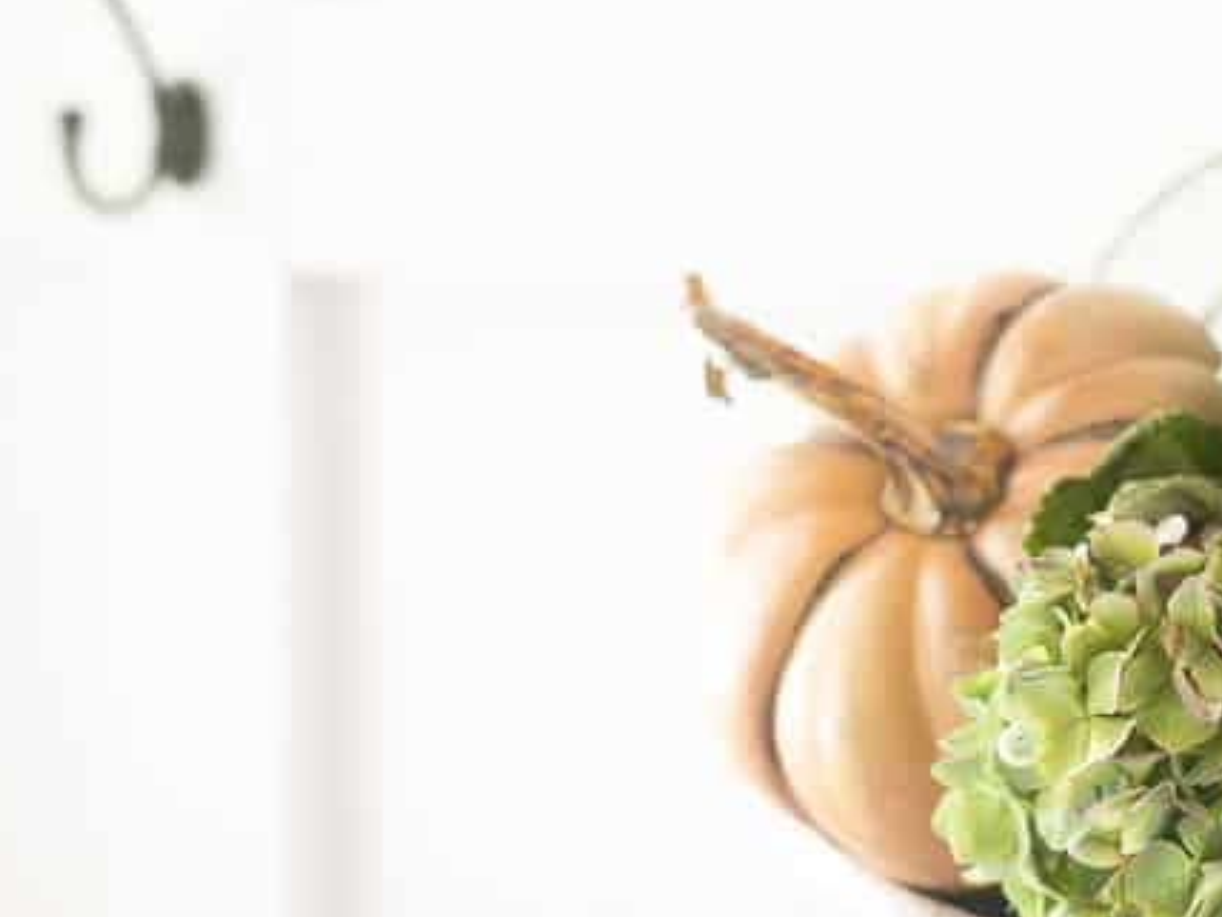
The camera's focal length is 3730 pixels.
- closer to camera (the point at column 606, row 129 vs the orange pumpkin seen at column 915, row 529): the orange pumpkin seen at column 915, row 529
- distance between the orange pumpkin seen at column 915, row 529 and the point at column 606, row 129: 39 centimetres
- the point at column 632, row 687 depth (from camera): 127 centimetres
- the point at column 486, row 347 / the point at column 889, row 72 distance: 22 centimetres
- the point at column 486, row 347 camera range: 129 centimetres
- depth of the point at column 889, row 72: 114 centimetres
